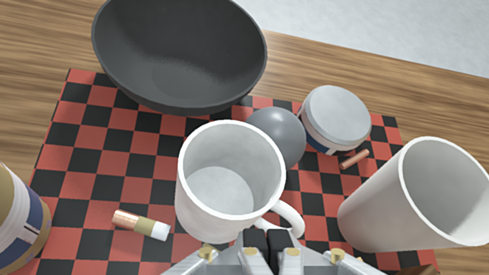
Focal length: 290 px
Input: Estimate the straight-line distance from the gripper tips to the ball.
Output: approx 16.4cm
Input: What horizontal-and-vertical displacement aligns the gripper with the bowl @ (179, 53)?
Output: The move is 8.3cm to the left and 11.9cm up.
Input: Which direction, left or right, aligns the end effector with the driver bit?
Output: For the driver bit, it's right.
